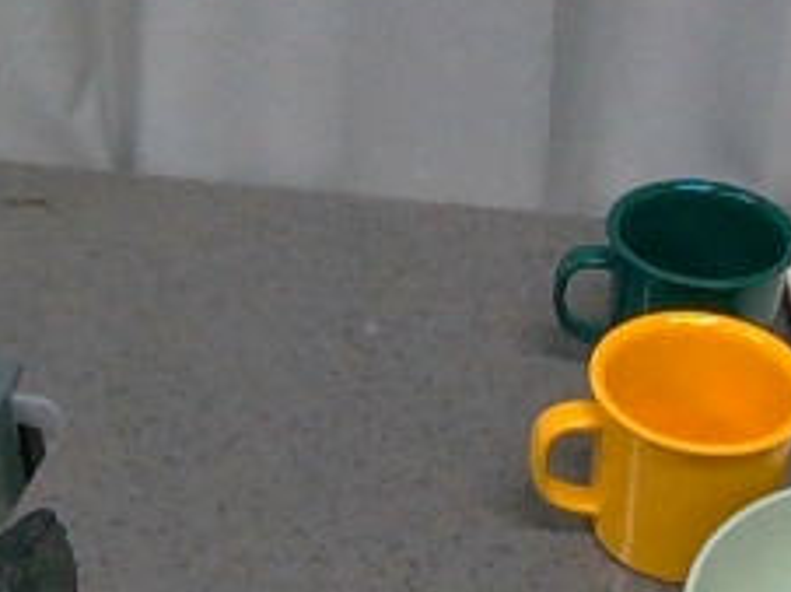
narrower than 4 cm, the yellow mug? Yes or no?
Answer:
No
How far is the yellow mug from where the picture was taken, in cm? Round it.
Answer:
51
